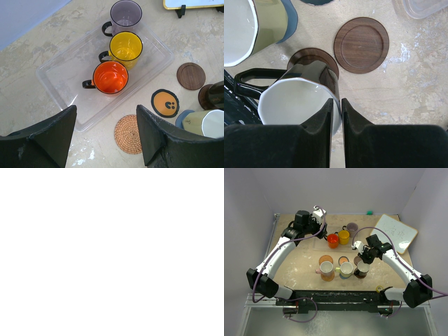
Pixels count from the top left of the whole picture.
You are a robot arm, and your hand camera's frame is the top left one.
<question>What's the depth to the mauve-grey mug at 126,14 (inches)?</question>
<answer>Roughly 17.0 inches.</answer>
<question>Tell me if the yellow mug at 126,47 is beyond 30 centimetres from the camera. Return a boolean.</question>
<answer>true</answer>
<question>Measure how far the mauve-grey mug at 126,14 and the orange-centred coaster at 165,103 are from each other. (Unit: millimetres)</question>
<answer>Around 305 millimetres, point to point.</answer>
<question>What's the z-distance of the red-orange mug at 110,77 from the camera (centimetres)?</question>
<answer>About 41.5 centimetres from the camera.</answer>
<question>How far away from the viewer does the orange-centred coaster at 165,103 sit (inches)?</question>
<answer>16.3 inches from the camera.</answer>
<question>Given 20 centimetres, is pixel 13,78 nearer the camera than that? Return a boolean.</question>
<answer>false</answer>
